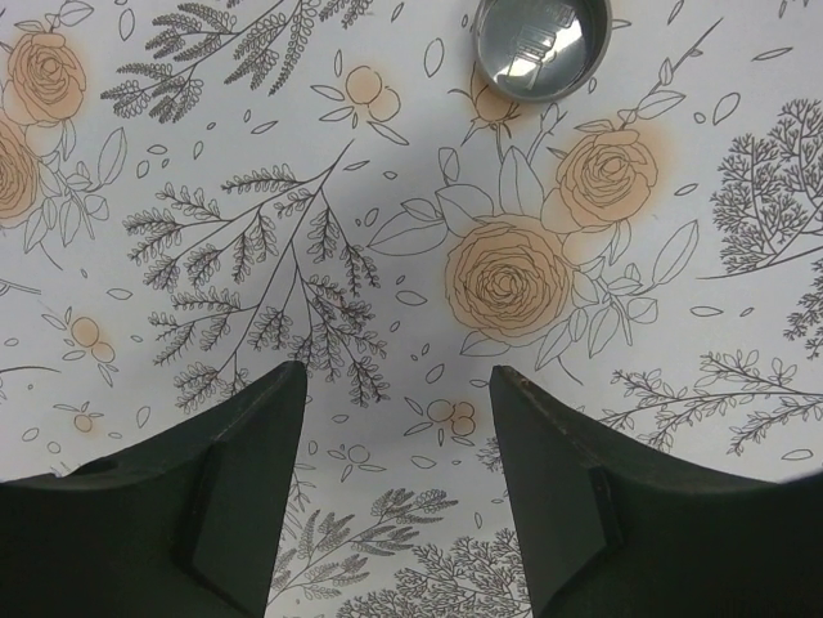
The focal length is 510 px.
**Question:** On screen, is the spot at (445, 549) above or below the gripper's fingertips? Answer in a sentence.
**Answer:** In the frame, the spot at (445, 549) is below the gripper's fingertips.

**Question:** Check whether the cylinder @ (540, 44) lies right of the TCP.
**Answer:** yes

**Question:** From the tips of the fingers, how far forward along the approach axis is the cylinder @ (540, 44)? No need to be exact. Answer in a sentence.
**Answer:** Moving straight along its axis, the tool tip reaches the level of the cylinder @ (540, 44) after 5cm.

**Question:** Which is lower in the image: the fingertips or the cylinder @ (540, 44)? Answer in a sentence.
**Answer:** In the image, the fingertips appear lower than the cylinder @ (540, 44).

